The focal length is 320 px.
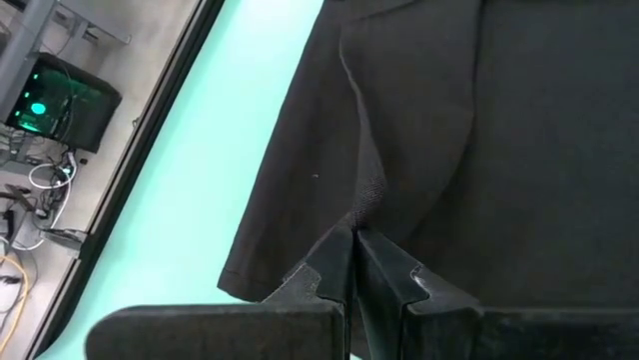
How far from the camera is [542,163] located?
0.512 feet

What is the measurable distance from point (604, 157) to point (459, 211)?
0.222 feet

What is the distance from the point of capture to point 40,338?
34.4 cm

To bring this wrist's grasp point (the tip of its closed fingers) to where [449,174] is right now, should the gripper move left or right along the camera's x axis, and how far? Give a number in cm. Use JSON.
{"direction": "right", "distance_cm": 5.6}

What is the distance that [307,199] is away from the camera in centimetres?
20.2

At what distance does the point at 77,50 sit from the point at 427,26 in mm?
3402

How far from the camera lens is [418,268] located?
0.072m

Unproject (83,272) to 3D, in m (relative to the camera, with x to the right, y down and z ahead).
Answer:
(-0.256, 0.096, 0.342)

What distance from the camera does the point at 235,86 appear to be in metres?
0.305

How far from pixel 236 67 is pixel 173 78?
0.095m

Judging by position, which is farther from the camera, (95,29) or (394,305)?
(95,29)

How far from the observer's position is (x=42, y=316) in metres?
0.347

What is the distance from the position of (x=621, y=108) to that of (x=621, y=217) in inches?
2.02

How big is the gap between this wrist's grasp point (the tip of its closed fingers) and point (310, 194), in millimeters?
95

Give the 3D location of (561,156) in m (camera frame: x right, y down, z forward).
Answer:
(0.115, -0.013, 0.154)

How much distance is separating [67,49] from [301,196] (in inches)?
132.03

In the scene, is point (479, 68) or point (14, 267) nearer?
point (479, 68)

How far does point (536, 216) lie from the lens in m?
0.151

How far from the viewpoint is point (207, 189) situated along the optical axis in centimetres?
28.6

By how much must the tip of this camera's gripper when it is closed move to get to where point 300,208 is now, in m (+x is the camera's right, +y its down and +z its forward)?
(-0.024, -0.003, 0.092)

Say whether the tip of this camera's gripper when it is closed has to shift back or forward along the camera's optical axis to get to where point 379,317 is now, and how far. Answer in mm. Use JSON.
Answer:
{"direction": "back", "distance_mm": 35}

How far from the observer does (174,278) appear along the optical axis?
0.906ft

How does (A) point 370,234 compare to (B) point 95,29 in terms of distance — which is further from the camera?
(B) point 95,29

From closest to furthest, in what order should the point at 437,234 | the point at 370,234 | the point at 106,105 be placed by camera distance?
1. the point at 370,234
2. the point at 437,234
3. the point at 106,105

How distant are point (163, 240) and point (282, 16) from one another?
0.234m

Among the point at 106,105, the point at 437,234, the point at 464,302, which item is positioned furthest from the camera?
the point at 106,105

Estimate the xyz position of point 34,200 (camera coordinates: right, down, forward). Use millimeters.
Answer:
(-2298, 143, 2551)
